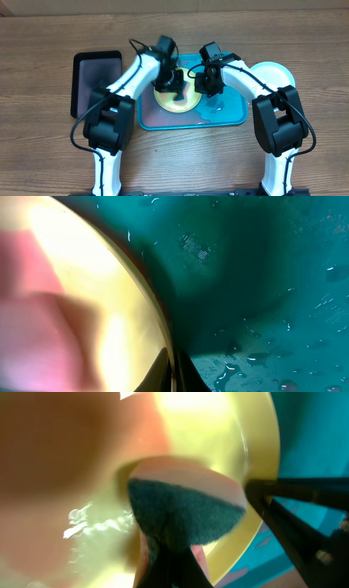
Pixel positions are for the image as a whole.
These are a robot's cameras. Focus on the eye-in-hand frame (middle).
- What's the z-distance of the turquoise tray floor near (262,278) from the camera, in centimeters?
= 7.6
- Give the depth of the point at (148,340) relative to the camera. I need it in centimeters.
= 10.0
- I want to know how far the point at (254,247) is from the camera. I need it in centimeters.
= 7.3
- Which is closer to the camera if you compare the point at (122,353) and the point at (312,292)?
= point at (312,292)
- Distance of the point at (337,362) relative to the turquoise tray floor near (262,278), in centimeters?
= 5.2
- From the point at (17,222), how far is the point at (51,240), in centimeters?
= 2.4
- Camera-to-point at (17,222) range, in centimeters?
= 10.0
- does the point at (51,240) sit further than 20 centimeters away from the lens
= No.
